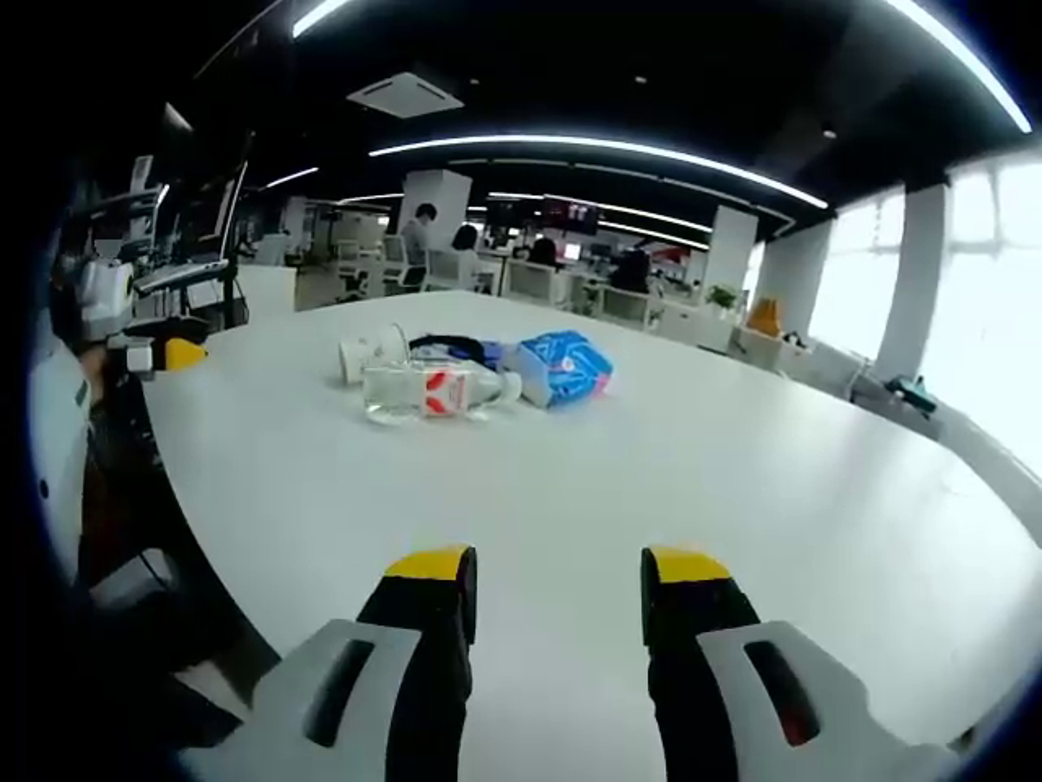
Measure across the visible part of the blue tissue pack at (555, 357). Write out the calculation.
True size ≈ 10.2 cm
Opposite edges: (547, 333), (570, 402)
Apparent size = √((570 - 547)² + (402 - 333)²) = 73 px
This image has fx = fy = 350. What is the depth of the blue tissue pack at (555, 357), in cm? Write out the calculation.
Distance = focal length × true size / apparent size = 350 × 10.2 / 73 = 48.9 cm
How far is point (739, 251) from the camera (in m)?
5.120
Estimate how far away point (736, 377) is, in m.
0.846
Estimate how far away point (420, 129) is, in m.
3.616
